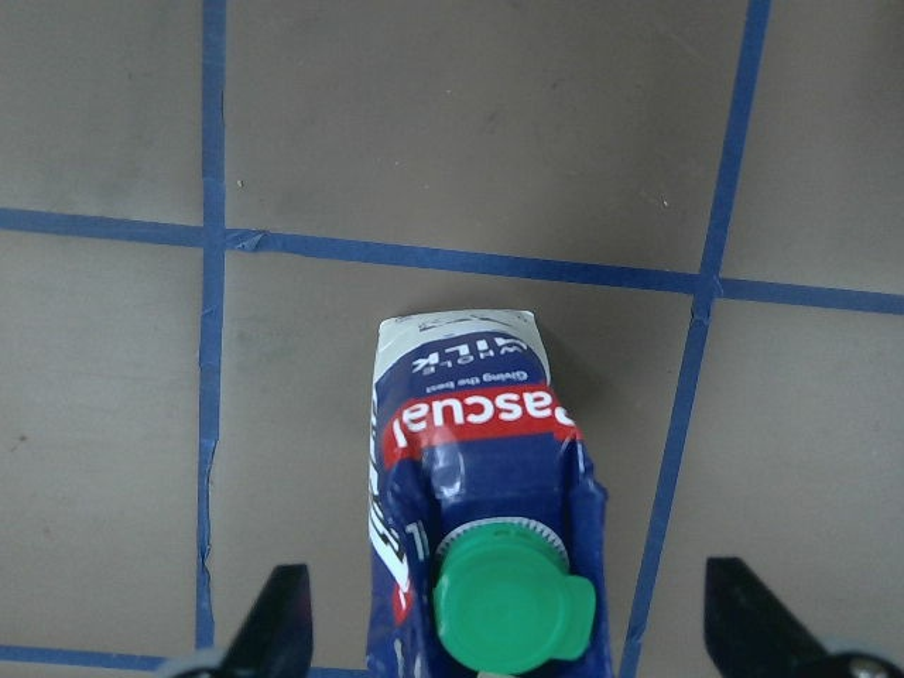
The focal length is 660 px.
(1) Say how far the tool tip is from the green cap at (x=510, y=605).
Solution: 0.8 in
